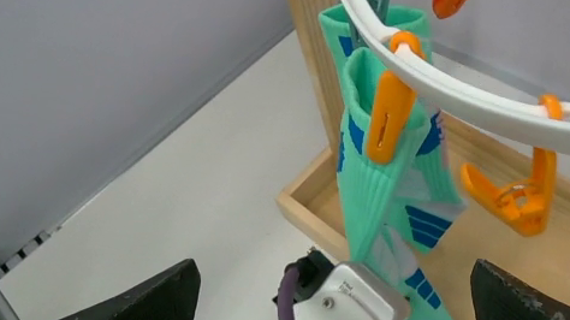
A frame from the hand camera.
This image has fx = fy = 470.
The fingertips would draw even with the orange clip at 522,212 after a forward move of 3 centimetres.
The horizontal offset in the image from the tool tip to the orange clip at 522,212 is 7 centimetres right.
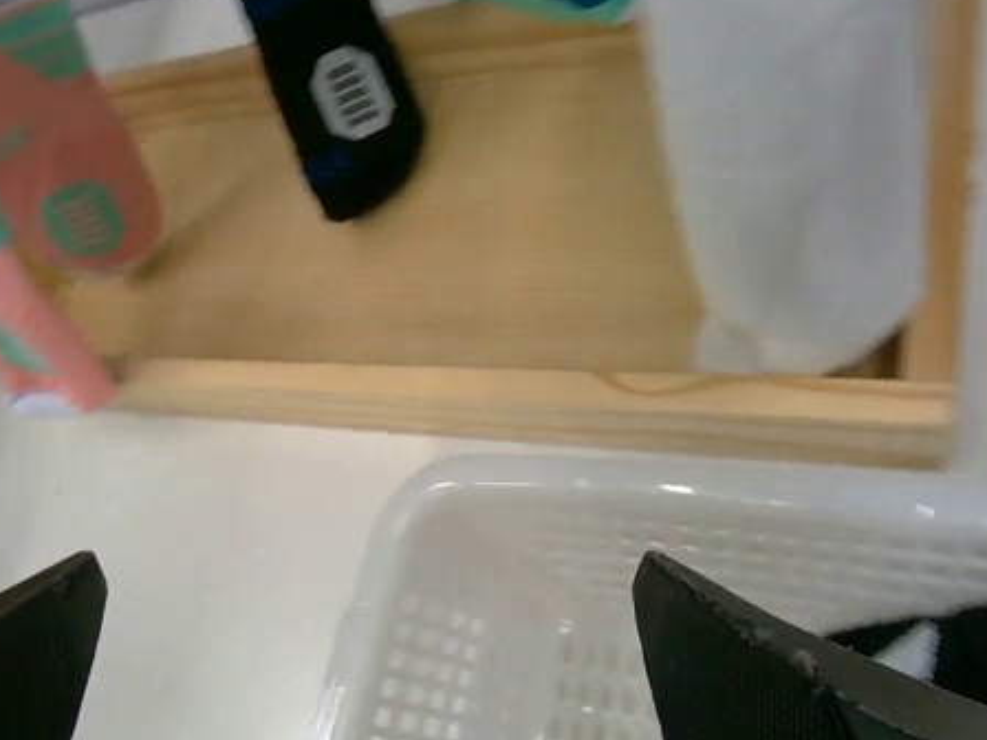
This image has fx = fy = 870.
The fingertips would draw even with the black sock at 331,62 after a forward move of 38 centimetres.
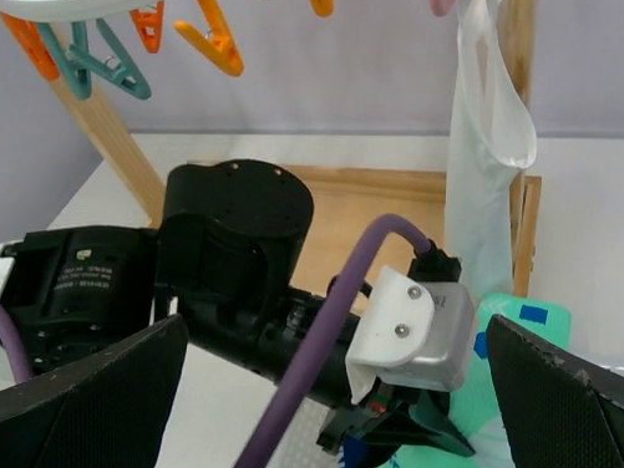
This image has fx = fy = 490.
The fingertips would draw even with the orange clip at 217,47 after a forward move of 23 centimetres.
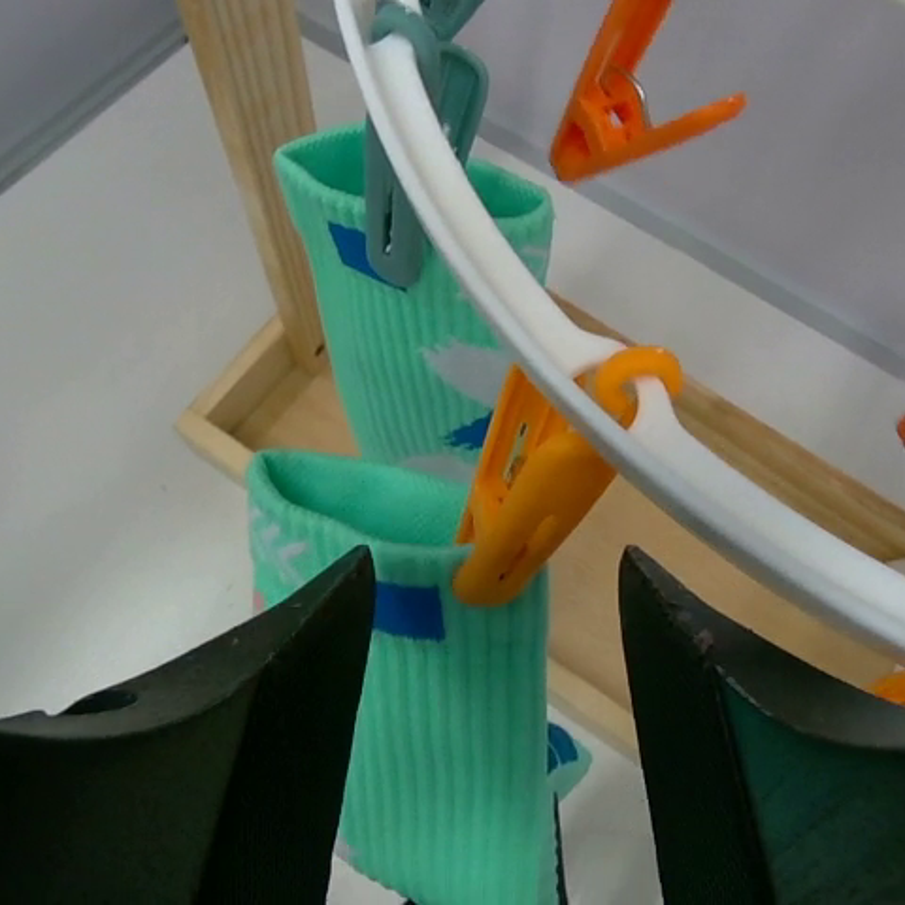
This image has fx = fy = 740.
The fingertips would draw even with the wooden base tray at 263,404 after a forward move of 29 centimetres.
